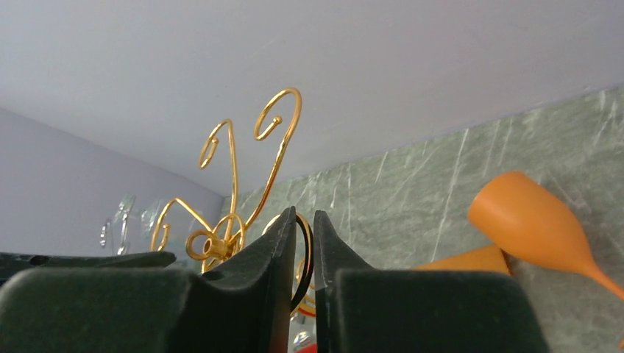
- Along the viewing direction, how far away is pixel (405, 133), in millimeters? Just the number.
= 547
- For the log: distance between pixel (31, 105) and pixel (338, 157), in millimeters? Just the number.
= 698
- What's the depth of pixel (338, 157) in this frame, in millimeters? Just the number.
= 666
- Depth to pixel (467, 245), please. [millimeters] Just the number.
= 426
- What depth does the camera see pixel (90, 308) at, in millimeters? Just the number.
= 31
